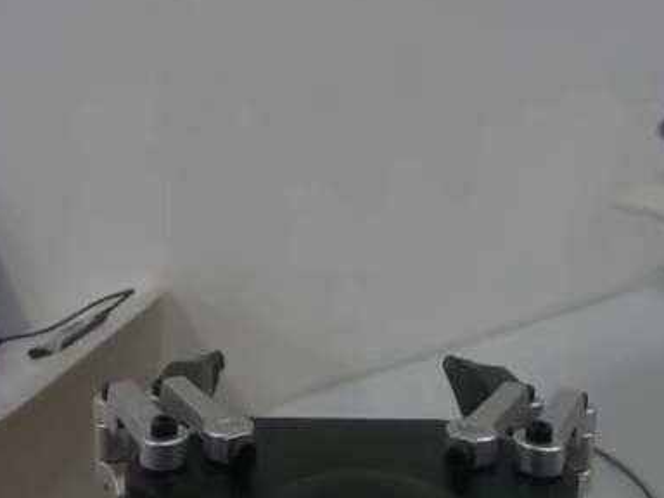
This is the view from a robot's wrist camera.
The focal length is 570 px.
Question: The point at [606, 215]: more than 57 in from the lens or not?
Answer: no

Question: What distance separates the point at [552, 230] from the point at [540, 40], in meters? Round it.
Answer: 0.22

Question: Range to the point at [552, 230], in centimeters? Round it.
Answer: 68

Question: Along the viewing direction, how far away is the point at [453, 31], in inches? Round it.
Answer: 25

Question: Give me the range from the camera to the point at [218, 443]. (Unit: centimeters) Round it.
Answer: 15

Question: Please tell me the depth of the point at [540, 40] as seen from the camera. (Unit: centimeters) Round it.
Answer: 64

